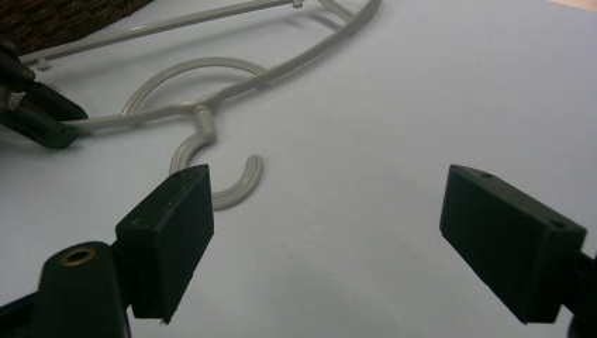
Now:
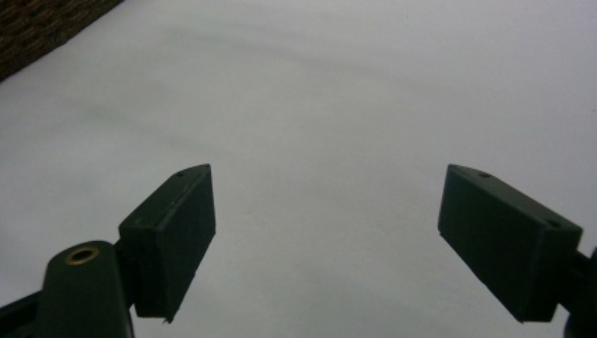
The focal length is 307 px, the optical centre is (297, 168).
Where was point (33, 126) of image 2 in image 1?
[96, 97]
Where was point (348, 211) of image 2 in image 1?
[421, 239]
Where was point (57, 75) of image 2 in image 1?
[121, 47]
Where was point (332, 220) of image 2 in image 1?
[405, 246]
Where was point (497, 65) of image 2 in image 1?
[586, 106]
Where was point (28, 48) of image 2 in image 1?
[96, 16]
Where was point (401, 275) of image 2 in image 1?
[476, 316]
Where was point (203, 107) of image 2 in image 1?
[272, 105]
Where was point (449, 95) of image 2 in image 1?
[532, 131]
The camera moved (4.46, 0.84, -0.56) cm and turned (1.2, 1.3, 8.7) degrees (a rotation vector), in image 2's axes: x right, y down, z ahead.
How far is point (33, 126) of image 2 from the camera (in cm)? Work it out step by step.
In image 1: (96, 97)
Lens distortion: small
Corrected for the turn = (96, 97) rotated by (-1.2, -1.3, -8.7) degrees = (79, 135)
Parallax in x = 79 - 33 = 46 px
Pixels from centre = 79 - 297 = -218 px
Depth = (focal length × move right - pixels from centre × move ahead) / parallax = (307 × 4.46 - (-218) × (-0.56)) / 46 = (1369.22 - 122.08) / 46 = 1247.14 / 46 = 27.1 cm
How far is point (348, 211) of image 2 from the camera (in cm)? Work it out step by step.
In image 1: (421, 239)
Lens distortion: small
Corrected for the turn = (421, 239) rotated by (-1.2, -1.3, -8.7) degrees = (423, 226)
Parallax in x = 423 - 348 = 75 px
Pixels from centre = 423 - 297 = 126 px
Depth = (focal length × move right - pixels from centre × move ahead) / parallax = (307 × 4.46 - 126 × (-0.56)) / 75 = (1369.22 - (-70.56)) / 75 = 1439.78 / 75 = 19.2 cm
